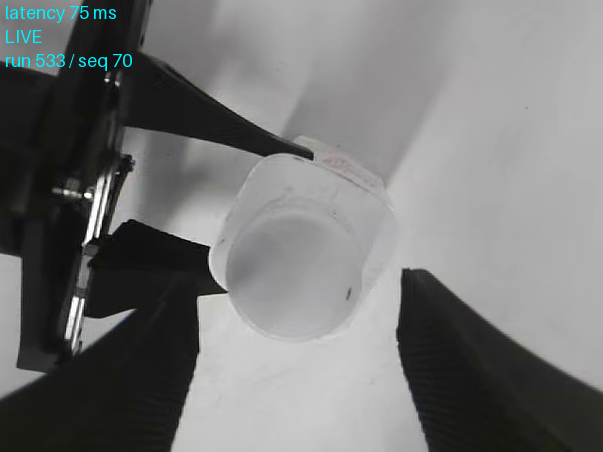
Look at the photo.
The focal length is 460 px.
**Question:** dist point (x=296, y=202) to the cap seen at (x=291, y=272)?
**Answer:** about 21mm

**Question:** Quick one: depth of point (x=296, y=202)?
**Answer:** about 137mm

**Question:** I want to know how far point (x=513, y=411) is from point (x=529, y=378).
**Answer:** about 11mm

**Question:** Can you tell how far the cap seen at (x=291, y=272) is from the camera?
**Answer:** about 131mm

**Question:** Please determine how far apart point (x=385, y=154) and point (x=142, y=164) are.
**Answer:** about 135mm

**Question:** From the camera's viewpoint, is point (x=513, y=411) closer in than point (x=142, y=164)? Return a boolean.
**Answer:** true

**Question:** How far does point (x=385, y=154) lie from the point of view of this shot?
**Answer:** about 250mm

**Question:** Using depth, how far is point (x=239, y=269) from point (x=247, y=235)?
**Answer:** about 10mm

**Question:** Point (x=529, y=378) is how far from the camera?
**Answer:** about 73mm

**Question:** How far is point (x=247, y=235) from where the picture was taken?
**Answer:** about 131mm

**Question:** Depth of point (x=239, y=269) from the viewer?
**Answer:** about 132mm

